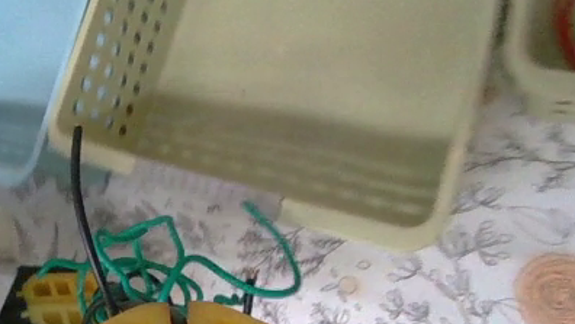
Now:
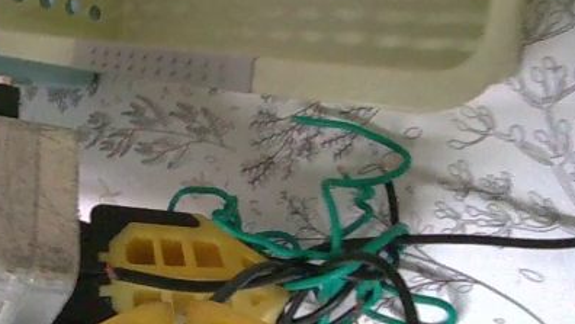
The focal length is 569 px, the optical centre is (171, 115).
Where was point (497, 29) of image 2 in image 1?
[441, 208]
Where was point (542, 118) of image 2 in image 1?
[451, 267]
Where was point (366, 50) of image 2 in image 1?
[336, 199]
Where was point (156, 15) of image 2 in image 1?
[170, 141]
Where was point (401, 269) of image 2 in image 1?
out of view
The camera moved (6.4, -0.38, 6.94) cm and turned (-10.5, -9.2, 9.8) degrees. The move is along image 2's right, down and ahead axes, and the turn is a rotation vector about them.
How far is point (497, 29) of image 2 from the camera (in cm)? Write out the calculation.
In image 1: (441, 208)
Lens distortion: small
With the camera's turn undone = (441, 208) rotated by (10.5, 9.2, -9.8) degrees = (565, 47)
Shift in x = 565 − 497 = 68 px
Pixels from centre = 565 − 171 = 394 px
Depth = (focal length × move right − pixels from centre × move ahead) / shift = (569 × 6.4 − 394 × 6.94) / 68 = (3641.6 − 2734.36) / 68 = 907.24 / 68 = 13.3 cm
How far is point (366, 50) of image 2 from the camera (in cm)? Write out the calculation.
In image 1: (336, 199)
Lens distortion: small
With the camera's turn undone = (336, 199) rotated by (10.5, 9.2, -9.8) degrees = (443, 57)
Shift in x = 443 − 366 = 77 px
Pixels from centre = 443 − 171 = 272 px
Depth = (focal length × move right − pixels from centre × move ahead) / shift = (569 × 6.4 − 272 × 6.94) / 77 = (3641.6 − 1887.68) / 77 = 1753.92 / 77 = 22.8 cm
